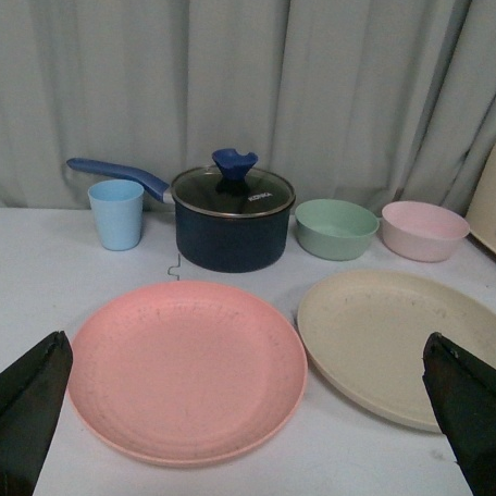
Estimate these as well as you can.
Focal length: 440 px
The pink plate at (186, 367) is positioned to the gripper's left.
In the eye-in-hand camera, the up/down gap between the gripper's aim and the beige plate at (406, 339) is 250 mm down.
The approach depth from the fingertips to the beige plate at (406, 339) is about 271 mm.
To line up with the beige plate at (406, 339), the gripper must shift right.
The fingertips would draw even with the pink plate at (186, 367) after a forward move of 236 mm.
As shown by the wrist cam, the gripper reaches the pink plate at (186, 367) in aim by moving down.
